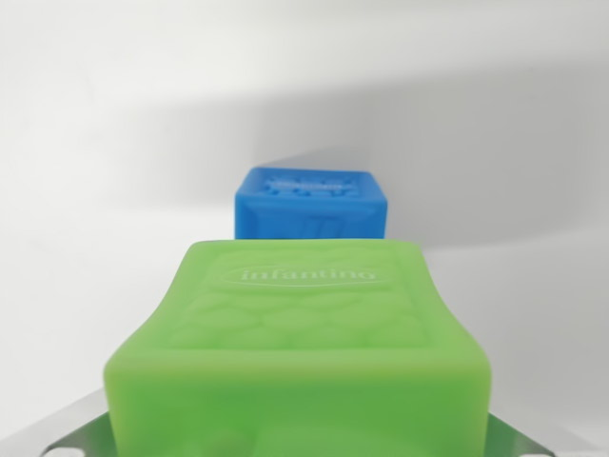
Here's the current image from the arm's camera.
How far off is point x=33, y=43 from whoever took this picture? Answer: Point x=33, y=43 sits about 7.9 in away.
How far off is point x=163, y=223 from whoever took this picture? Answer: Point x=163, y=223 sits about 8.8 in away.
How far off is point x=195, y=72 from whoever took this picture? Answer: Point x=195, y=72 sits about 8.0 in away.
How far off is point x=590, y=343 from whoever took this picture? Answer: Point x=590, y=343 sits about 9.4 in away.
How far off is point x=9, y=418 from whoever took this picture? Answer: Point x=9, y=418 sits about 10.0 in away.
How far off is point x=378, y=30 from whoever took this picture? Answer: Point x=378, y=30 sits about 7.8 in away.
